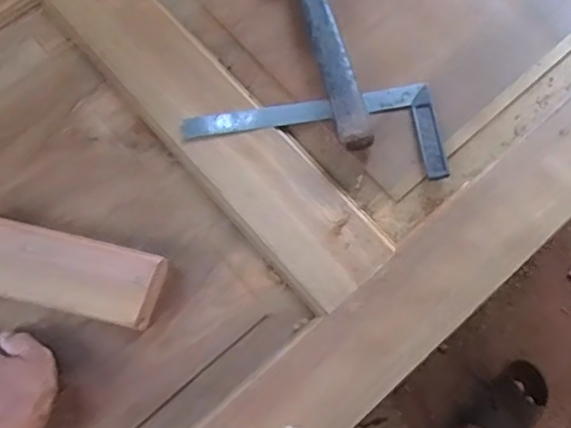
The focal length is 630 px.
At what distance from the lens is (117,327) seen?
727 millimetres

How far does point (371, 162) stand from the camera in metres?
0.753

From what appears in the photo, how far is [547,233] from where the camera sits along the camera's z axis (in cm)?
67.9

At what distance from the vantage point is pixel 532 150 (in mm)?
717

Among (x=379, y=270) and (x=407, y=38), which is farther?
(x=407, y=38)

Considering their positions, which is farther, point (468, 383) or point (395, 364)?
point (468, 383)

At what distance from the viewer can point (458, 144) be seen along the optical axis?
74.2 centimetres

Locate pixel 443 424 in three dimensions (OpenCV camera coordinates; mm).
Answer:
(321, 427, 1267)

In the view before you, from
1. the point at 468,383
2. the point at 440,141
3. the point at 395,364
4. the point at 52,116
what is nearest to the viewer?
the point at 395,364

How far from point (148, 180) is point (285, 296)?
0.731 feet

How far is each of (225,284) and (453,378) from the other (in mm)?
742

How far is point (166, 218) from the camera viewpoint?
30.16 inches

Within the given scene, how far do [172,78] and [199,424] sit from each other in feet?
1.381

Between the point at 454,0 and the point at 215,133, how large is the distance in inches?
14.15

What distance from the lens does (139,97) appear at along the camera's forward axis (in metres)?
0.828

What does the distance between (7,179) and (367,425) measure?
85.1cm

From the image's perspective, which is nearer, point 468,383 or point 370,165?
point 370,165

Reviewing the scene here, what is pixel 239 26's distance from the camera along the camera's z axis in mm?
847

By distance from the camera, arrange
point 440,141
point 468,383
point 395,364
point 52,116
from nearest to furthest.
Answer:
point 395,364 < point 440,141 < point 52,116 < point 468,383

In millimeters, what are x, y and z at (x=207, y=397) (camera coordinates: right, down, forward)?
(-78, 192, 697)

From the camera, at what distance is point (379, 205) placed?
73.7cm

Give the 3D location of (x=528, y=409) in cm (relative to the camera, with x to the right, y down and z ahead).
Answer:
(46.4, 37.4, 116.7)

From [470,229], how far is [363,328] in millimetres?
164
